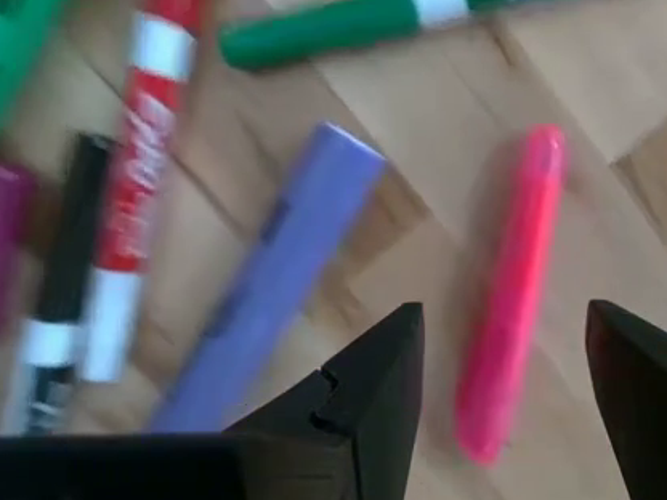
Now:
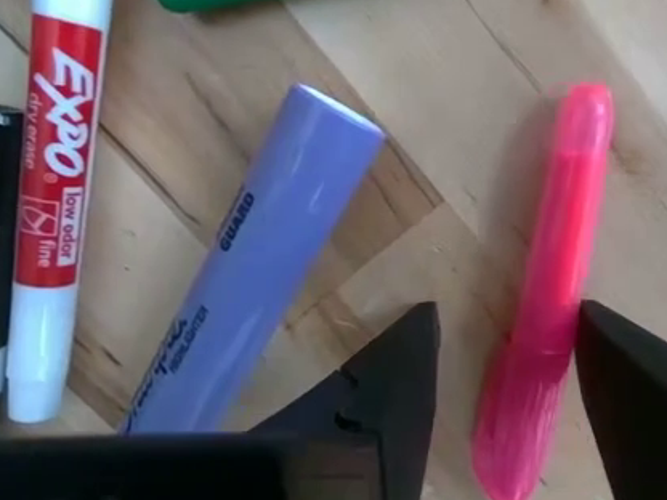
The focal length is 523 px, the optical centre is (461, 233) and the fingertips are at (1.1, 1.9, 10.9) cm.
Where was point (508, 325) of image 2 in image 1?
[482, 312]
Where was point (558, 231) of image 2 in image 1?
[523, 237]
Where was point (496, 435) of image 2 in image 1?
[472, 401]
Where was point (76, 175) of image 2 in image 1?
[154, 187]
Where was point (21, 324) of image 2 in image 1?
[98, 301]
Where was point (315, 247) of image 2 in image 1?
[332, 245]
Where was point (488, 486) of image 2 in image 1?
[463, 442]
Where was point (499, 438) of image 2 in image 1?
[474, 404]
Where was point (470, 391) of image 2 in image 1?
[450, 366]
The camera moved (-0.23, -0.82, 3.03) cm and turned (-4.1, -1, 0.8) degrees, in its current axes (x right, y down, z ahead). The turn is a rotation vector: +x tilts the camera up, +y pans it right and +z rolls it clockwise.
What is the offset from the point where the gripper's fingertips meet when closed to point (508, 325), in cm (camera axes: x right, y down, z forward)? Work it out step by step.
In image 1: (482, 312)
Lens distortion: small
Without the rotation = (482, 312) rotated by (4.1, 1, -0.8) degrees = (492, 274)
Shift in y = 274 - 325 = -51 px
Pixels from centre = 274 - 233 = 41 px
Depth = (focal length * move down - pixels from centre * move ahead) / shift = (523 * (-0.82) - 41 * 3.03) / (-51) = (-428.86 - 124.23) / (-51) = -553.09 / (-51) = 10.8 cm
Right of the camera = (x - centre x) * depth / focal length = (508 - 461) * 10.8 / 523 = 1.0 cm
Down from the camera = (y - centre y) * depth / focal length = (325 - 233) * 10.8 / 523 = 1.9 cm
Offset = (right, down, depth) - fingertips = (1.0, 1.9, 10.8) - (1.1, 1.9, 10.9) = (-0.1, 0.0, -0.1) cm
Between the fingers? yes
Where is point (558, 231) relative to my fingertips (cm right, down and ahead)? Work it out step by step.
In image 1: (523, 237)
Lens distortion: small
Without the rotation = (523, 237) rotated by (4.1, 1, -0.8) degrees = (532, 199)
Shift in y = 199 - 231 = -32 px
Pixels from centre = 199 - 233 = -34 px
Depth = (focal length * move down - pixels from centre * move ahead) / shift = (523 * (-0.82) - (-34) * 3.03) / (-32) = (-428.86 - (-103.02)) / (-32) = -325.84 / (-32) = 10.2 cm
Right of the camera = (x - centre x) * depth / focal length = (558 - 461) * 10.2 / 523 = 1.9 cm
Down from the camera = (y - centre y) * depth / focal length = (231 - 233) * 10.2 / 523 = 0.0 cm
Offset = (right, down, depth) - fingertips = (1.9, 0.0, 10.2) - (1.1, 1.9, 10.9) = (0.8, -1.9, -0.7) cm
Between the fingers? no
